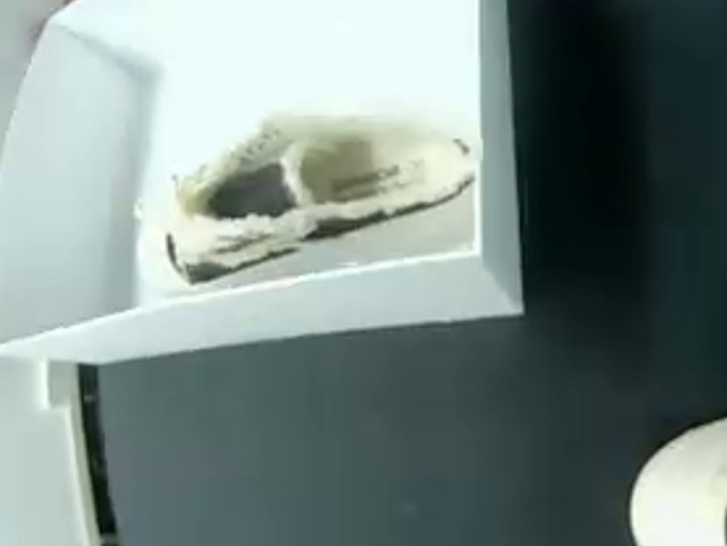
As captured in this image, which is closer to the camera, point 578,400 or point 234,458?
point 578,400

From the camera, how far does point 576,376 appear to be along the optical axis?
0.314 m

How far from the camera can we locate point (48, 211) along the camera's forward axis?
1.411 ft

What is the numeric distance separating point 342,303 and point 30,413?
1.319 m

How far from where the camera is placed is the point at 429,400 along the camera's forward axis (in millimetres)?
345

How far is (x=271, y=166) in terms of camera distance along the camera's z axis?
0.357 metres

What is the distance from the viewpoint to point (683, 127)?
0.326m

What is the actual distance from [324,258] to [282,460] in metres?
0.143

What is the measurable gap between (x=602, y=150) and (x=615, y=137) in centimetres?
1.4

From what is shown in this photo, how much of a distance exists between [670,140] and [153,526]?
1.618 ft

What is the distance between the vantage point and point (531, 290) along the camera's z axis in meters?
0.339

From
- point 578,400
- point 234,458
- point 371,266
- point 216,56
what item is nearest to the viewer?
point 371,266

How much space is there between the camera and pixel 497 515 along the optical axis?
0.312 metres

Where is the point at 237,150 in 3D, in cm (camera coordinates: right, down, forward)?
(-8.0, -7.7, 33.5)

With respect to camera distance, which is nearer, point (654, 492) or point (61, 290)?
point (654, 492)

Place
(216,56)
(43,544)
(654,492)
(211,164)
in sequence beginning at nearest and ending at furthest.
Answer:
(654,492), (211,164), (216,56), (43,544)

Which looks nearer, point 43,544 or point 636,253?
point 636,253

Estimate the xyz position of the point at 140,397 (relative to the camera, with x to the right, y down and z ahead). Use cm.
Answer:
(-19.4, 9.3, 44.0)

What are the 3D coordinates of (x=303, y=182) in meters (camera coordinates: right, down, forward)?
(-0.038, -0.056, 0.337)

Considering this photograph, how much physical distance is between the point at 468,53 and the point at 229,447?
0.338m

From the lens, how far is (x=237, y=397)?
40.0 centimetres

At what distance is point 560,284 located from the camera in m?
0.332

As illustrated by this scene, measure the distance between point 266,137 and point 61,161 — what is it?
0.246 metres
